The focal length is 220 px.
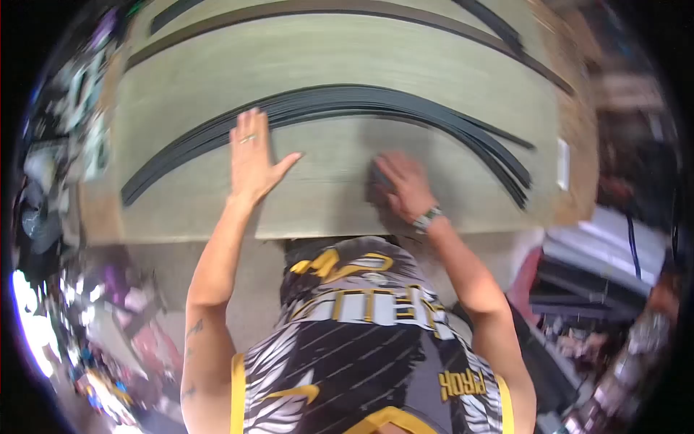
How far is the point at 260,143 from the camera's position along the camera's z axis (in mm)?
377

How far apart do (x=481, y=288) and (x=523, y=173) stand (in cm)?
41.0

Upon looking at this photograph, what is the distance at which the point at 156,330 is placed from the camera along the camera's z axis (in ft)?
4.228

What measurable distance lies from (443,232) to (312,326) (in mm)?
288

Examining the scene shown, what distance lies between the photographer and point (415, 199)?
0.407m

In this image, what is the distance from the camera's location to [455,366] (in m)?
0.173

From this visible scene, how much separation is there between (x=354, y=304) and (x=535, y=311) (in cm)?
283.5

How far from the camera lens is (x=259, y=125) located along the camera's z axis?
37.6 cm

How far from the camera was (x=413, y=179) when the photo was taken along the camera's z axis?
1.407 ft

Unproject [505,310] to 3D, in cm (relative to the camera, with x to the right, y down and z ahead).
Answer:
(27.7, 15.1, 30.2)

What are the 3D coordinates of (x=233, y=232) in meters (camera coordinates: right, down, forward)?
(-0.204, 0.012, 0.353)

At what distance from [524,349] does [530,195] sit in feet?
5.265

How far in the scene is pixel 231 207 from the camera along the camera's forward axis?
1.177 ft

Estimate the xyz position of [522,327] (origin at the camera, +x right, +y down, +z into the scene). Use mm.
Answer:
(1277, 753, 1135)

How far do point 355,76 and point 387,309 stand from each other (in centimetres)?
48.6

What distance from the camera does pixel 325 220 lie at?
1.649 ft

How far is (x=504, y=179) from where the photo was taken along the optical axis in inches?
19.56
